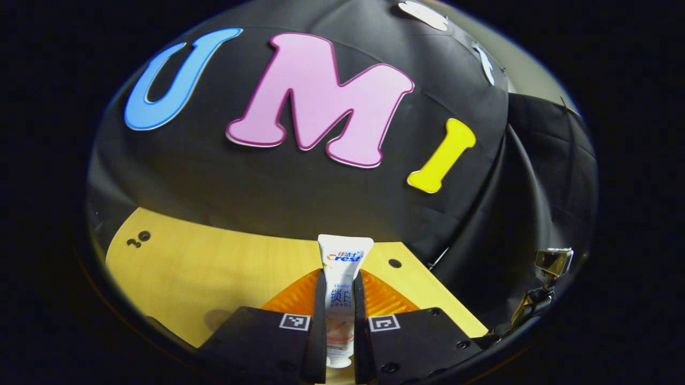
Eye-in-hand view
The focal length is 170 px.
Point to a white toothpaste tube, then give the depth in mm. (Use 'missing' if it's out of view.) (x=342, y=272), 120 mm
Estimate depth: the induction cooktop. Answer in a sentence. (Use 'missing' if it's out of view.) missing
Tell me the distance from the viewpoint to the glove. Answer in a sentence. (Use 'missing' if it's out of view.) missing
Tell me the distance between the camera and the surface at (x=332, y=66). Answer in a sentence. The estimated depth of the surface at (x=332, y=66) from the camera is 246 mm.
